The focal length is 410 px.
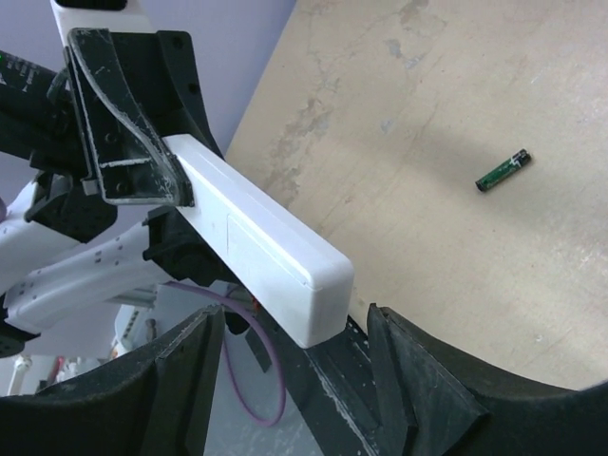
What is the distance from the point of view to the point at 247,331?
0.530 meters

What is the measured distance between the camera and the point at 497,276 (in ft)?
1.011

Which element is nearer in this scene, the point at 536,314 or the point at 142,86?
the point at 142,86

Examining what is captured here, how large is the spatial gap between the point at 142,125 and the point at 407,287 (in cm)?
25.6

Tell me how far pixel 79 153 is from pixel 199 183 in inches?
7.63

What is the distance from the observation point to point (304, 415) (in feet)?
1.366

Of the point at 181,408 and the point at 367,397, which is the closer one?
the point at 181,408

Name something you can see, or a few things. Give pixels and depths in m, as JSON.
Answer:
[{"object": "dark battery", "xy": [503, 170], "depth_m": 0.318}]

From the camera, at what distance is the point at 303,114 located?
567 mm

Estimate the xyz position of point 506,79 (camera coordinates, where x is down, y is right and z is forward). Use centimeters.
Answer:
(-12.3, 16.8, 34.3)

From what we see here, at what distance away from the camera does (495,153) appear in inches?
13.15

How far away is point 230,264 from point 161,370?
4.17 inches

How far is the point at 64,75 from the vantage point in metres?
0.300

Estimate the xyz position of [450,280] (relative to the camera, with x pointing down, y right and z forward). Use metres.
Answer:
(0.043, 0.120, 0.337)

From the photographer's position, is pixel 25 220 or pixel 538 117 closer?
pixel 538 117

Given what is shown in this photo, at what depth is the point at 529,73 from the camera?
328 millimetres

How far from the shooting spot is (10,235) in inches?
14.69

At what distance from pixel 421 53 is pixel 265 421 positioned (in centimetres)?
42.9
